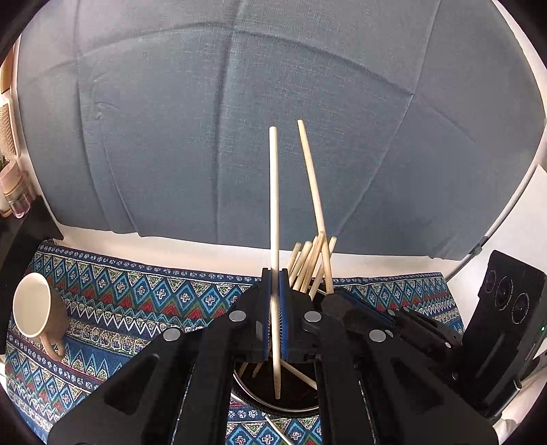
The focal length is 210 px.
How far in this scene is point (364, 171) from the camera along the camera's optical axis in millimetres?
254

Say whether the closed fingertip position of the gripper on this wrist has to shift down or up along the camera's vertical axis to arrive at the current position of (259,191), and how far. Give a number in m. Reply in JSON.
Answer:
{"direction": "up", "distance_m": 0.075}

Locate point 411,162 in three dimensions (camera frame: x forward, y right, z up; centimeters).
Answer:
(24.4, 19.7, 8.6)

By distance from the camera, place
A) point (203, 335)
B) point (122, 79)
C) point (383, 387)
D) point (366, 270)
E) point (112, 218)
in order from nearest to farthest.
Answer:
point (383, 387), point (203, 335), point (122, 79), point (112, 218), point (366, 270)

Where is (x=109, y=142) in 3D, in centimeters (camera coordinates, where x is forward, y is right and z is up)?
(19.2, -20.5, 10.1)

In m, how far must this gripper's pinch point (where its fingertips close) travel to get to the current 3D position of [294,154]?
0.155

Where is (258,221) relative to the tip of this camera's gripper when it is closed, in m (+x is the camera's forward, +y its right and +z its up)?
(0.184, -0.020, 0.036)

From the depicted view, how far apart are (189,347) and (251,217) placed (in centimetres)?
25.0

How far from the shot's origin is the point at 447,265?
49.1 cm

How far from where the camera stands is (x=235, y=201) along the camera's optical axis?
0.925 ft

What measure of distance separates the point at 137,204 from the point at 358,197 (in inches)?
12.96

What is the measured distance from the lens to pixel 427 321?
0.385 feet

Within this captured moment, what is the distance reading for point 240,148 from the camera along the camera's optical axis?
8.80 inches

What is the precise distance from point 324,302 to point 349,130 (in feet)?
0.608

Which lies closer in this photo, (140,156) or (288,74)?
(288,74)

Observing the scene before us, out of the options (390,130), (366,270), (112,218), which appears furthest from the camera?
(366,270)

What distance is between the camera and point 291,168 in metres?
0.248

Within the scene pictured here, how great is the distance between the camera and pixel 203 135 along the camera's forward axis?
0.207 m

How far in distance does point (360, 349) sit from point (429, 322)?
0.354 ft

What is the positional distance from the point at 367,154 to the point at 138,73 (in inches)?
11.05

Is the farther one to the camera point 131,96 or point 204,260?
point 204,260

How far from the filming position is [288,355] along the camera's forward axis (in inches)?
2.57

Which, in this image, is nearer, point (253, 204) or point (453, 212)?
point (253, 204)

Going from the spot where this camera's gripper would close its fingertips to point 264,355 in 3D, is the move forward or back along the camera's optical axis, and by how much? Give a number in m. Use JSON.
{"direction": "back", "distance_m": 0.065}

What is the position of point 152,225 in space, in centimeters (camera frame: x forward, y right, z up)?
(30.6, -19.7, -0.4)

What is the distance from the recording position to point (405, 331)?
4.38 inches

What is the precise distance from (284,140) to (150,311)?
0.288 metres
